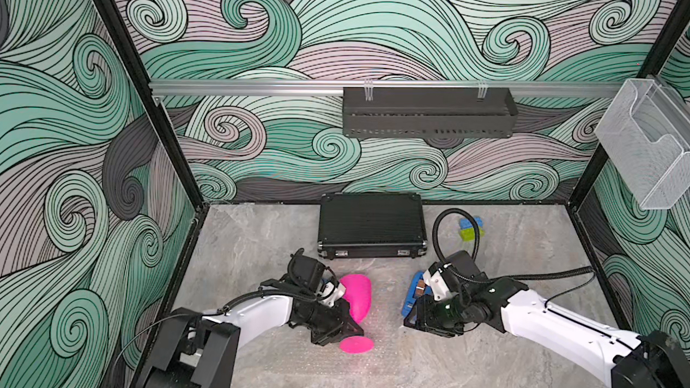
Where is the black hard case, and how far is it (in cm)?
(344, 231), 110.7 cm
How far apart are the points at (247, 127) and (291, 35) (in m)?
0.290
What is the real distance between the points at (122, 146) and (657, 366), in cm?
107.9
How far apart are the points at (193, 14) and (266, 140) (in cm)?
35.0
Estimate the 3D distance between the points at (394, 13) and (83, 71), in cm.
64.3
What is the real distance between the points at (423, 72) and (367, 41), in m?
0.158
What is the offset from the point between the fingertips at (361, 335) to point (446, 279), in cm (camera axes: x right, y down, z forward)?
15.8, -14.4, -17.2
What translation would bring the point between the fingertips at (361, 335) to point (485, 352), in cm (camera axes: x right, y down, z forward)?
29.0, 5.0, 4.0
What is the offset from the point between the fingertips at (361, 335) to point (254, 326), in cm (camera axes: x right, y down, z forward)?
-14.8, -9.3, -31.2
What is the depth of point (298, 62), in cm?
95.1
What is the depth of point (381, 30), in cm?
89.0
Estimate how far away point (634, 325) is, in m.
1.012
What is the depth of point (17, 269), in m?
0.640
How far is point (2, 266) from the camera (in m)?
0.612
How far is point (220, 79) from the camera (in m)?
0.976
